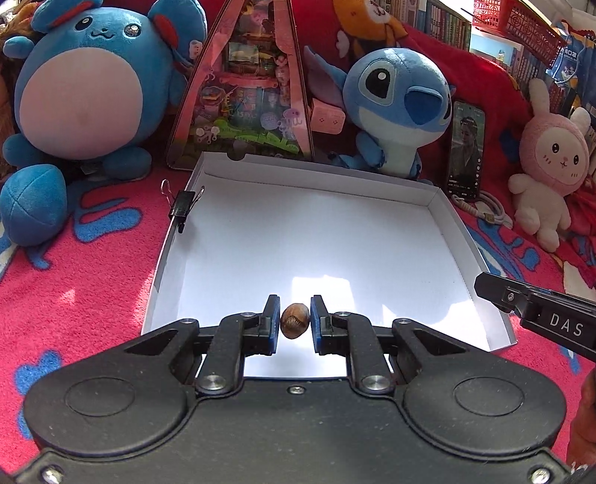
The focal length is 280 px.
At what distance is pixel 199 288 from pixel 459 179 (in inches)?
16.19

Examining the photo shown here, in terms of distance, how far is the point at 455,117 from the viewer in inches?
14.28

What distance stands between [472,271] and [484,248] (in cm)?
9.3

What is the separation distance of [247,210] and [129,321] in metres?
0.153

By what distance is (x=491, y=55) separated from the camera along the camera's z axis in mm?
340

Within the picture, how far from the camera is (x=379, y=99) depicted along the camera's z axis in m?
0.262

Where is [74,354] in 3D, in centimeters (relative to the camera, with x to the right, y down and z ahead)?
(-15.7, 8.5, 13.5)

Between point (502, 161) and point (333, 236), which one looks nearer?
point (333, 236)

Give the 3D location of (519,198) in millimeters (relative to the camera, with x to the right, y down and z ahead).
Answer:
(421, -69, 397)

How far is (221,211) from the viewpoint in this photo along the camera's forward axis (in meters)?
0.260

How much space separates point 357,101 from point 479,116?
259 millimetres

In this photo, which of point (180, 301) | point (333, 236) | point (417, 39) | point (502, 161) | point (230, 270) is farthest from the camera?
point (502, 161)

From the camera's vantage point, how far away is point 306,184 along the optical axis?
31.1 cm

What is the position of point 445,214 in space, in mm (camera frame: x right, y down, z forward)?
(186, -25, 312)

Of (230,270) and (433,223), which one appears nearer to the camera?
(230,270)

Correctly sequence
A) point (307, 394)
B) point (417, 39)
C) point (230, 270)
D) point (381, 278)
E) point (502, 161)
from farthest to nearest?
point (502, 161), point (417, 39), point (381, 278), point (230, 270), point (307, 394)

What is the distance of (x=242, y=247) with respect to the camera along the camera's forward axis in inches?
9.32

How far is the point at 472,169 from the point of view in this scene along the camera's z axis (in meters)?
0.387

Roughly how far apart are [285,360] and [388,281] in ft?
0.403

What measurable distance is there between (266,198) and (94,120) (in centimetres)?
20.1

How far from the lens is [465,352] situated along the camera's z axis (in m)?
0.068

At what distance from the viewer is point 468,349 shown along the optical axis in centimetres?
6.8

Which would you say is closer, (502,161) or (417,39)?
(417,39)
